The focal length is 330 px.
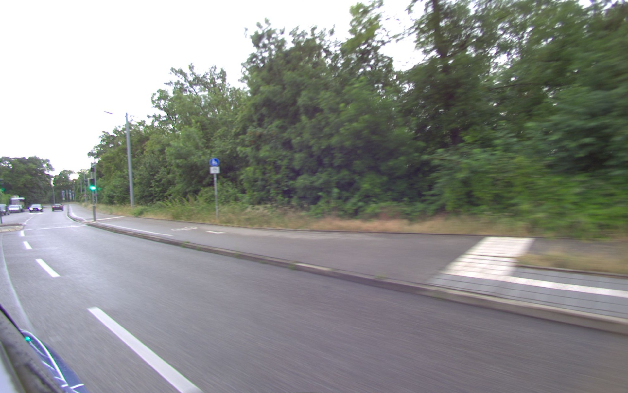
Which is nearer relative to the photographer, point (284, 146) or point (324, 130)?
point (324, 130)

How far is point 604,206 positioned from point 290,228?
8.57 m

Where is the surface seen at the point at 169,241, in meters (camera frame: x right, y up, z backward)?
(-4.62, -1.49, -10.83)

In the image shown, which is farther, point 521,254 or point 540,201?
point 540,201

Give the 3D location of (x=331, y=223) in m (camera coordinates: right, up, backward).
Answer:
(0.75, -0.92, -10.97)

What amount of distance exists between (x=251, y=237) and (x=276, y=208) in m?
3.39

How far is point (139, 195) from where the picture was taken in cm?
3006

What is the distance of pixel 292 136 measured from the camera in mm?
14596

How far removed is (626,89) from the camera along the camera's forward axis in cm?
774

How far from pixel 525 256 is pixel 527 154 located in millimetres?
6499

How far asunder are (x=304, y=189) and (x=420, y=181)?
528 centimetres

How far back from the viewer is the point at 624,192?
7517 mm

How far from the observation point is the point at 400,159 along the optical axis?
1233cm

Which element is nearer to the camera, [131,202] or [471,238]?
[471,238]

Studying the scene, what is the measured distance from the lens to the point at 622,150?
25.4ft

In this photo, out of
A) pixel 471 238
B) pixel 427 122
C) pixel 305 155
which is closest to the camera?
pixel 471 238

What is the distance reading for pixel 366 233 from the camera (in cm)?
957

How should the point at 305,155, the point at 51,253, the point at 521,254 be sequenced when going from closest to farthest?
the point at 521,254, the point at 51,253, the point at 305,155

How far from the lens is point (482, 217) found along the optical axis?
8.94 metres

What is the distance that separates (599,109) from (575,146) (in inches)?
42.8

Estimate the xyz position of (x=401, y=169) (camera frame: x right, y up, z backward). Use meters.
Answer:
(3.55, 0.96, -12.56)

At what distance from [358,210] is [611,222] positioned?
7.09 m

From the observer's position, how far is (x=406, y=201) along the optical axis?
14.1 meters
